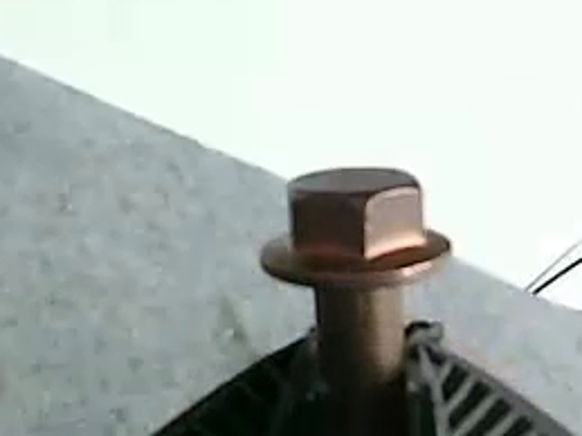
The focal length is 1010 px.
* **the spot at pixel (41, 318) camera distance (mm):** 365
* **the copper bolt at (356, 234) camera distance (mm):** 110
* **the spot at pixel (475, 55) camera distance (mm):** 614
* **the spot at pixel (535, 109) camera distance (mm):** 666
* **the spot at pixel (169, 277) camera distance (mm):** 442
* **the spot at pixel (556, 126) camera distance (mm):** 684
